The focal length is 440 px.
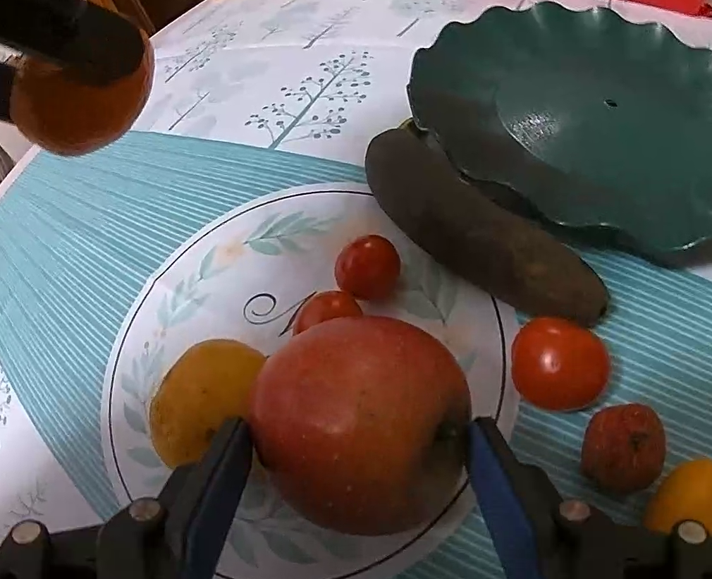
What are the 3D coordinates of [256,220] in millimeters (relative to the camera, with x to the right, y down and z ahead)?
(-55, -39, 234)

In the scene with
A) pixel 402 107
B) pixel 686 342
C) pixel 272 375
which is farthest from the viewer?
pixel 402 107

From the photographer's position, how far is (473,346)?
16.5 cm

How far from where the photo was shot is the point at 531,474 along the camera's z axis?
8.5cm

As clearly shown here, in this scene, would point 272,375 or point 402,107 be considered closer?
point 272,375

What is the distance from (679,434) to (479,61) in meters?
0.252

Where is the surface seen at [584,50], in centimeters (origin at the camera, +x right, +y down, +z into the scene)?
(16.6, -17.8, 24.8)

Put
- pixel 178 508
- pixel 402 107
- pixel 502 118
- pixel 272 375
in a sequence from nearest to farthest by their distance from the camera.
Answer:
pixel 178 508, pixel 272 375, pixel 502 118, pixel 402 107

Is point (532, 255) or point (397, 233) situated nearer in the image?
point (532, 255)

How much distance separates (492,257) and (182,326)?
152 millimetres

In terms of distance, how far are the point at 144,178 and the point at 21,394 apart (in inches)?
7.21

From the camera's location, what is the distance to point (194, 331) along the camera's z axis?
20.3 cm

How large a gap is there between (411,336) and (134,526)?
0.084 m

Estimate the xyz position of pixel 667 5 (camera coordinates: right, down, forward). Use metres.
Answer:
(0.319, -0.299, 0.284)

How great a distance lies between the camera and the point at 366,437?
0.327 feet

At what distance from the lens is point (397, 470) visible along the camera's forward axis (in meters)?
0.100

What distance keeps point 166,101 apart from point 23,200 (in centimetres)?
20.0

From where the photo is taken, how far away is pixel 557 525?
0.069 metres

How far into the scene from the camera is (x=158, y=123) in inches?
13.53

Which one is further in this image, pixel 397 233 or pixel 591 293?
pixel 397 233

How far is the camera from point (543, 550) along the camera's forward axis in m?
0.063

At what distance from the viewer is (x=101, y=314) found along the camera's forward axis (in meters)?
0.229

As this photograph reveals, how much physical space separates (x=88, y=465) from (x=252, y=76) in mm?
326
